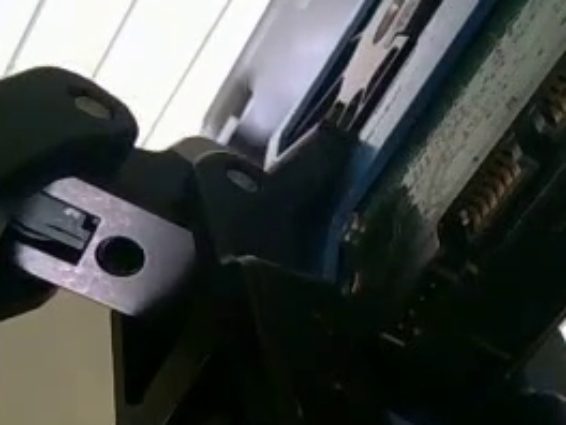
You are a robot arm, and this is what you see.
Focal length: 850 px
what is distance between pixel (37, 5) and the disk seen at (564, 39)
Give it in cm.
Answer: 38.2 centimetres
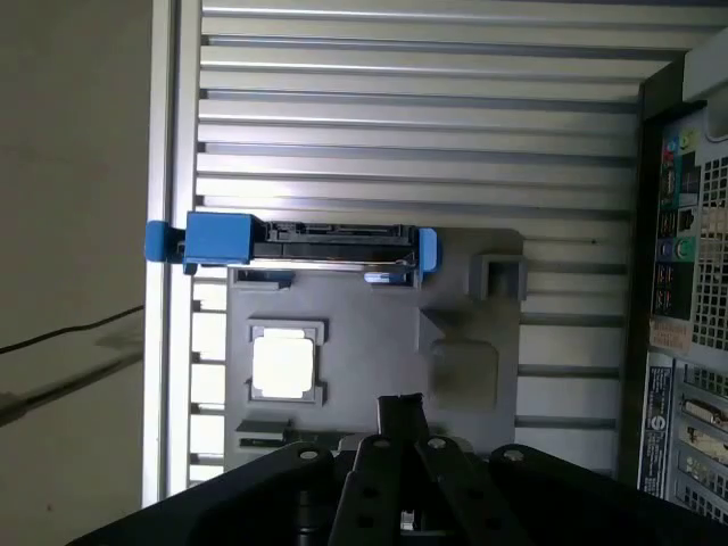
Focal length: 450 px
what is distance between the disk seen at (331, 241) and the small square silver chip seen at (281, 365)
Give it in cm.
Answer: 16.2 centimetres
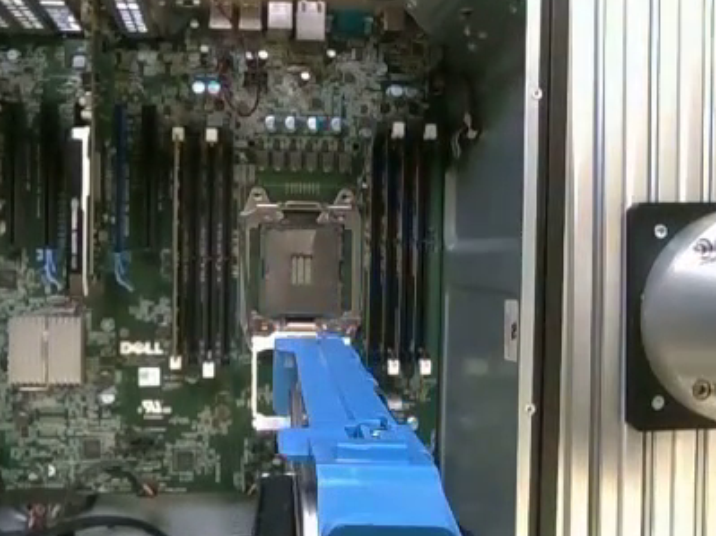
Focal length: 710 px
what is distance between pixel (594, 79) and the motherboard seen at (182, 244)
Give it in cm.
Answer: 30.6 centimetres
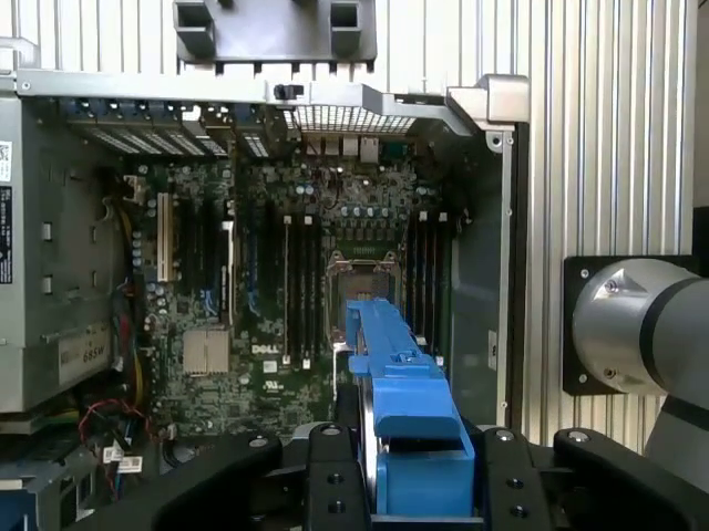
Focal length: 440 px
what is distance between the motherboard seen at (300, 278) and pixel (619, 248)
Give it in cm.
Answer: 36.9 centimetres
